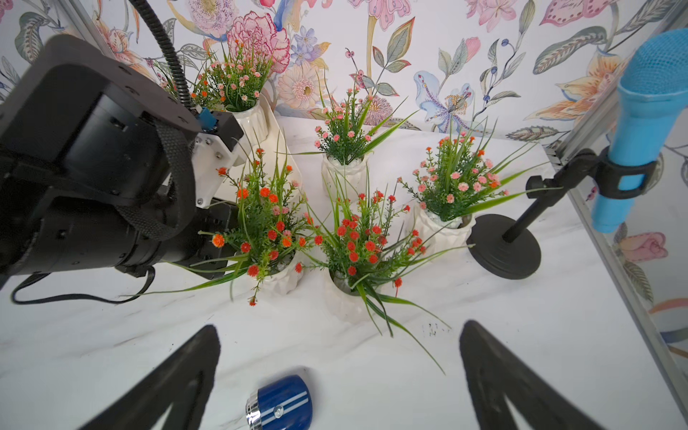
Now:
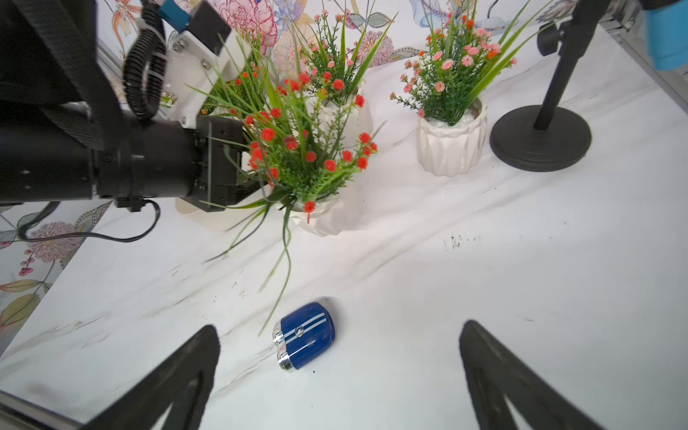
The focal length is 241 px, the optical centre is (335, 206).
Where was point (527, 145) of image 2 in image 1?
[496, 252]
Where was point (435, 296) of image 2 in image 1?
[411, 383]
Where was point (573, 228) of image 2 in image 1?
[524, 337]
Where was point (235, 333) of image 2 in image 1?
hidden
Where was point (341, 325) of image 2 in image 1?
[319, 403]
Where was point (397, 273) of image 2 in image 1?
[379, 353]
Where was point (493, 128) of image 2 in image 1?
[472, 229]
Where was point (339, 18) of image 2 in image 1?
[352, 76]
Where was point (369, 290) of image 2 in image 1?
[350, 366]
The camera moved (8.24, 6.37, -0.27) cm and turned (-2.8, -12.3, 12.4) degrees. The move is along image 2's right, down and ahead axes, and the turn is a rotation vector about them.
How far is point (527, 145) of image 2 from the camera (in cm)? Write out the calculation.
In image 1: (496, 252)
Lens distortion: small
With the camera's turn undone = (496, 252) rotated by (2.8, 12.3, -12.4) degrees = (590, 199)
Parallax in x = 590 − 527 = 63 px
Pixels from centre = 590 − 335 = 255 px
Depth = (focal length × move right − pixels from centre × move ahead) / parallax = (241 × 8.24 − 255 × (-0.27)) / 63 = (1985.84 − (-68.85)) / 63 = 2054.69 / 63 = 32.6 cm
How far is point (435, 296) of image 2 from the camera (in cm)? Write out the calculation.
In image 1: (411, 383)
Lens distortion: small, but non-square pixels can throw off triangulation
Estimated depth ≈ 28.3 cm
